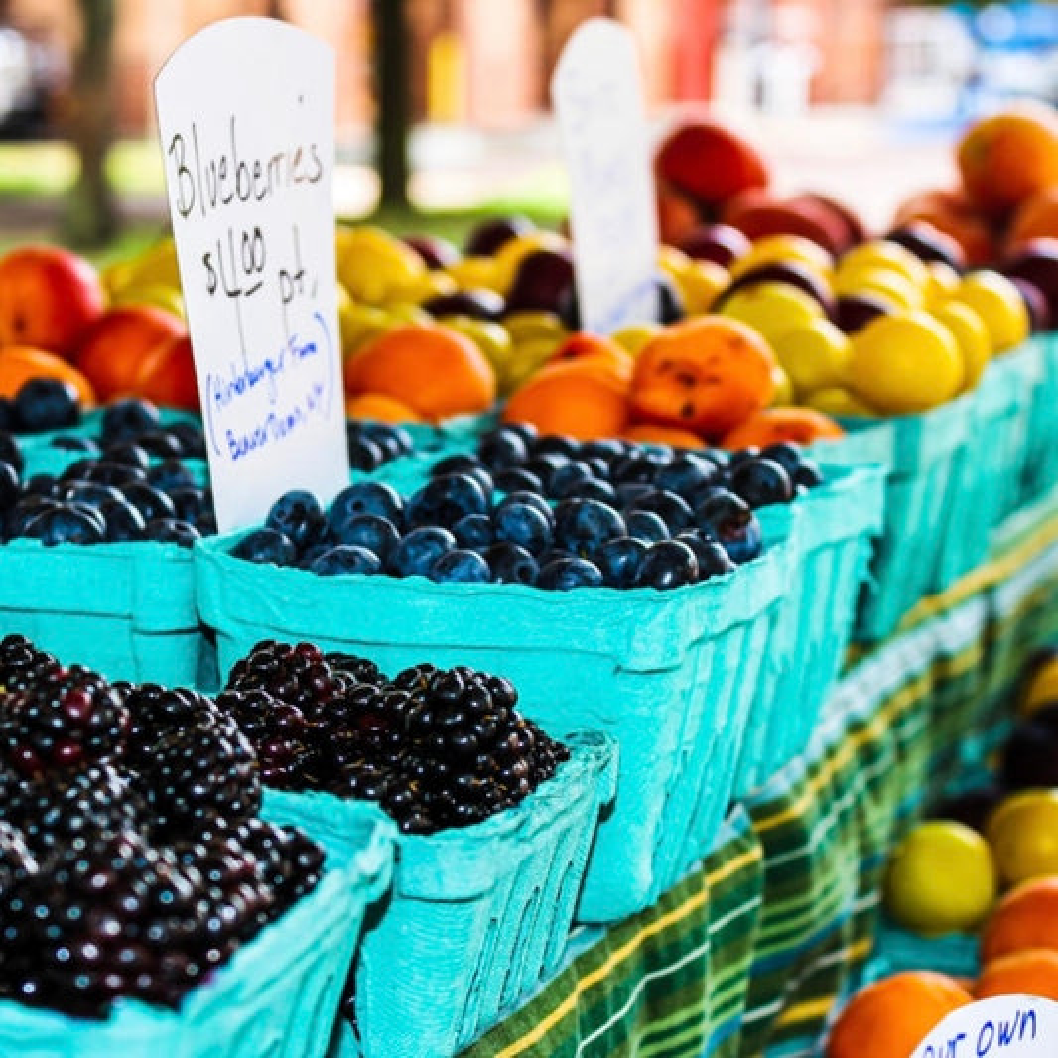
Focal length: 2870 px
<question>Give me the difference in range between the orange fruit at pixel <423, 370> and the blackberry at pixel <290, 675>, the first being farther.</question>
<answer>25.3 centimeters.</answer>
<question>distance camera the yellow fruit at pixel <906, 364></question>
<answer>89.8 centimeters.</answer>
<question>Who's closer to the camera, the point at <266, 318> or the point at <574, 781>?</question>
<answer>The point at <574, 781>.</answer>
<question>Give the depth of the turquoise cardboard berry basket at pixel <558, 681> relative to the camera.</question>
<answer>64.7 centimeters.</answer>
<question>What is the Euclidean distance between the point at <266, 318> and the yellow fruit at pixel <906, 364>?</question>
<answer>25.5 centimeters.</answer>
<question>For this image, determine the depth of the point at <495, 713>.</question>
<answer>59.7 centimeters.</answer>
